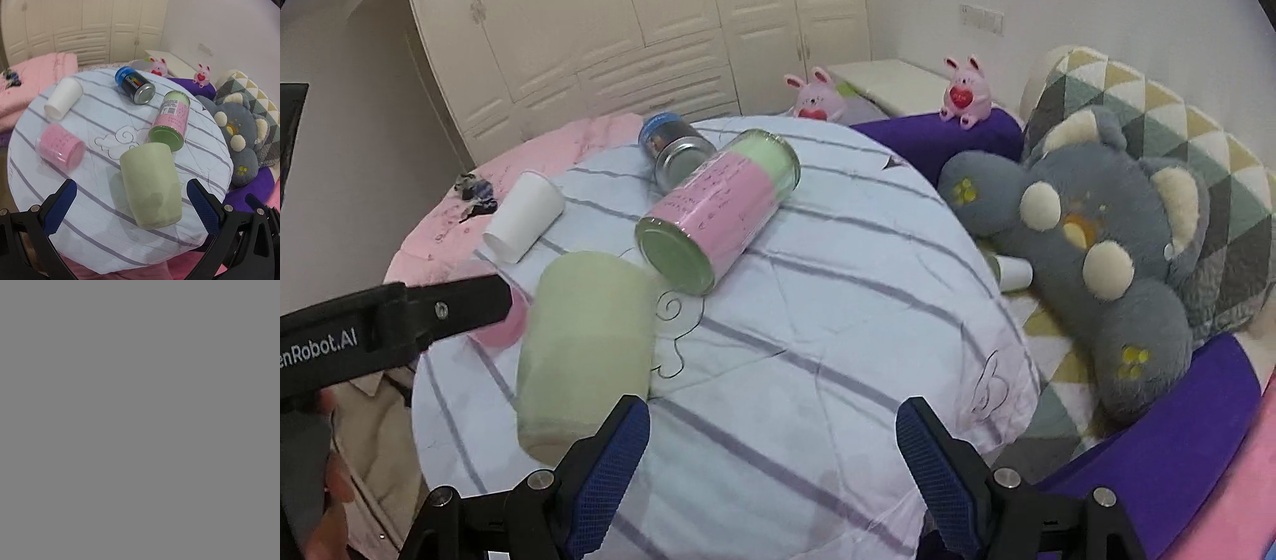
Query: Which is farther out, the white paper cup at 62,99 or the pink cup at 58,148?
Result: white paper cup
Query: Which is farther out, the pale green cup at 150,187 or the grey plush toy at 239,137?
Result: grey plush toy
Query: Which is farther out, the pink-labelled jar at 170,120 or the round striped table at 95,237?
Result: pink-labelled jar
Query: Which is farther out, the surface at 84,78 or the blue can at 135,86?
Result: surface at 84,78
Query: Which is farther out, the surface at 79,232 or the surface at 192,137?
Result: surface at 192,137
Query: Which is farther out, the surface at 136,192 or the surface at 140,140?
Result: surface at 140,140
Query: What distance separates the surface at 208,71 from the camera? Give it in millimeters. Number only.
Result: 715
